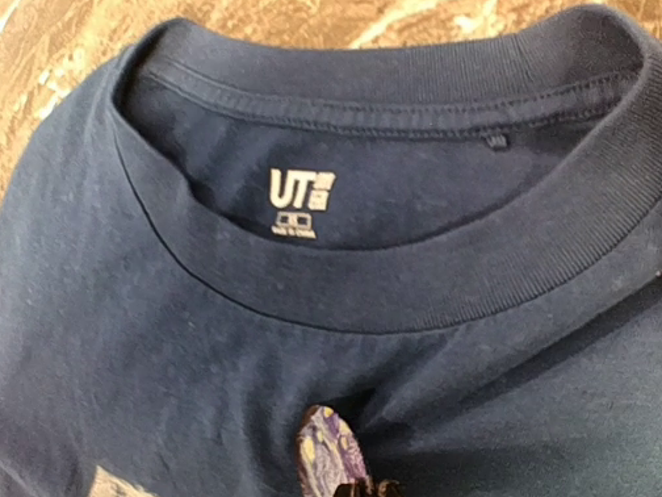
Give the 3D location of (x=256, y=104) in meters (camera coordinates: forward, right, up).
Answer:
(0.139, -0.024, 0.046)

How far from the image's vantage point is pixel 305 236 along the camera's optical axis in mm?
128

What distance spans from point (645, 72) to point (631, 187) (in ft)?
0.091

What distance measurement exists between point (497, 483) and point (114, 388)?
0.461 feet

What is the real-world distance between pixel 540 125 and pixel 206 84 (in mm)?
111

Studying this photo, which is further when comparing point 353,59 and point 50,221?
point 50,221

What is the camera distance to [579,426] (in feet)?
0.301

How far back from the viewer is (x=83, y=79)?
7.29 inches

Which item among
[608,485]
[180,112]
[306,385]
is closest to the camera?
[608,485]

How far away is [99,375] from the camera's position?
162 mm

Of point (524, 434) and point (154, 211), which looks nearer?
point (524, 434)

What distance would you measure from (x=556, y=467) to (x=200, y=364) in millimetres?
110

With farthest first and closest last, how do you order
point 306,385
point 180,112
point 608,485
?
point 180,112, point 306,385, point 608,485

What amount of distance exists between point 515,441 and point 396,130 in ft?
0.284

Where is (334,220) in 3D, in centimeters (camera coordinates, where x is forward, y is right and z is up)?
(12.5, 0.1, 0.8)

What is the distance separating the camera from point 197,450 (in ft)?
0.451

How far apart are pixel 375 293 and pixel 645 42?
0.309 feet

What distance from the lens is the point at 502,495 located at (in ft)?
0.317

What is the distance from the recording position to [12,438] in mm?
193

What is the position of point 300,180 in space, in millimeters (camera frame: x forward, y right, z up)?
(131, -9, 20)

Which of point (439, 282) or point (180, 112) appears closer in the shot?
point (439, 282)

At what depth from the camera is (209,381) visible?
138 millimetres

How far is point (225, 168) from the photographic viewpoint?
14.2 cm
